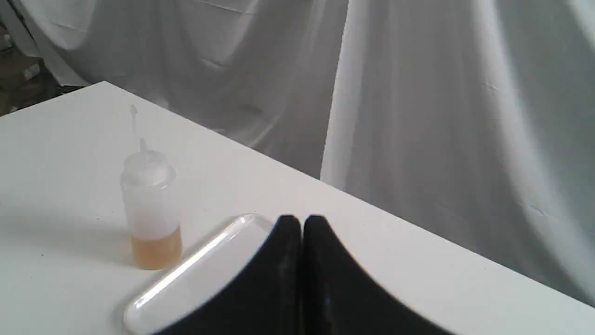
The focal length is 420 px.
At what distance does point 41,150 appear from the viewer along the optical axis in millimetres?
855

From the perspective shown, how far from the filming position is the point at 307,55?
1.574m

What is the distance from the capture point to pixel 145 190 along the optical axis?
0.553 metres

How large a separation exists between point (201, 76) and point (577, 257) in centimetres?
171.2

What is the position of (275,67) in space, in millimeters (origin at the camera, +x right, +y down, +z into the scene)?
(-108, -311, 1723)

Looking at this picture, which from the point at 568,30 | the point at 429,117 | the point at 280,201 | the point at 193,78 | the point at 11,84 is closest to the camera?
the point at 280,201

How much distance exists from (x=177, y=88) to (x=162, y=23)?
0.341 m

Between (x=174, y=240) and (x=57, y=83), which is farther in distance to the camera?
(x=57, y=83)

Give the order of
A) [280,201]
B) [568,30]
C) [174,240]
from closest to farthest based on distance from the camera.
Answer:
[174,240] → [280,201] → [568,30]

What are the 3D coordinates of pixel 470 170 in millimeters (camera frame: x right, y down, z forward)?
(564, 90, 1419)

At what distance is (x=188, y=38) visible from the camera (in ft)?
6.723

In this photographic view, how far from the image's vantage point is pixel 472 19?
121.3 centimetres

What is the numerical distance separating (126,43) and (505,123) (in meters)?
2.020

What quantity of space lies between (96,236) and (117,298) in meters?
0.133

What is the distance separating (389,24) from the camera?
1380mm

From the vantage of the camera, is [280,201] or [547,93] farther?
[547,93]

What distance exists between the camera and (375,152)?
1623mm

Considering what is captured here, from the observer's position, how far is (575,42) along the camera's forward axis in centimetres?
114.3

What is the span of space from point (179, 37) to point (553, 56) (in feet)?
5.281

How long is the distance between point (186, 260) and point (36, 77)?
3.057 m

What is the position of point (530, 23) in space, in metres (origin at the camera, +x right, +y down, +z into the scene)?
(0.630, -0.331, 1.175)

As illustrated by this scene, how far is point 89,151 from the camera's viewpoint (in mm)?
865

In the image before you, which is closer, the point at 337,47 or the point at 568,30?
the point at 568,30
